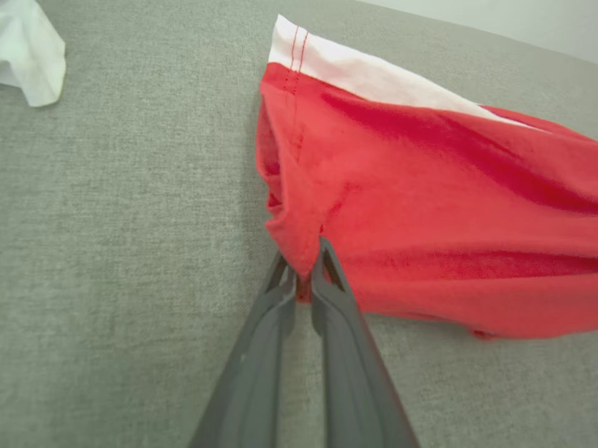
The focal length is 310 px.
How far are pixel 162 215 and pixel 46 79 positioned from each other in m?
0.080

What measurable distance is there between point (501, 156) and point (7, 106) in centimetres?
23.7

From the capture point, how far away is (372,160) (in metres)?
0.151

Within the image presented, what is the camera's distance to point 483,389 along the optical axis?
11.9cm

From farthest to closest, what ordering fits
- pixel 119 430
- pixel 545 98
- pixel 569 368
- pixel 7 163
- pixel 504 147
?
pixel 545 98 → pixel 504 147 → pixel 569 368 → pixel 7 163 → pixel 119 430

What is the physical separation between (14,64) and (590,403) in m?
0.280

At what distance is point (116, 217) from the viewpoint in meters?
0.111

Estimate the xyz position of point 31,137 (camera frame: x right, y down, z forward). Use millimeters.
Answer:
(-107, -34, 117)

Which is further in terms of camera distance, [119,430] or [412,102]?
[412,102]

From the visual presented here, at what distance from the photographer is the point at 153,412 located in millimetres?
91

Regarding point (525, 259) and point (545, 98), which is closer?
point (525, 259)

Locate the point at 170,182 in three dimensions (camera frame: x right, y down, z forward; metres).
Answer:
(-0.051, -0.017, 0.122)

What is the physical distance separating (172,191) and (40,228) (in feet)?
0.148

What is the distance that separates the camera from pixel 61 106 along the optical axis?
0.418 ft

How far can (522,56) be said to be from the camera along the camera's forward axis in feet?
0.943

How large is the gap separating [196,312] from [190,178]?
5.3 cm

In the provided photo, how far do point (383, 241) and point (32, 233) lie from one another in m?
0.130

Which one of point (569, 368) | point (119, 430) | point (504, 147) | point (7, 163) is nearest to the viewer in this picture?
point (119, 430)

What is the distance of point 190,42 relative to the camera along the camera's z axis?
0.171 meters

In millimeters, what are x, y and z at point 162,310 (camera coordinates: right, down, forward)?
(-45, 29, 102)

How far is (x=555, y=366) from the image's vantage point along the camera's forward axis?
0.132 meters

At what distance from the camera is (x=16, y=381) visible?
0.085 metres

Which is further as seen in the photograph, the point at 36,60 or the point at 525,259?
the point at 525,259
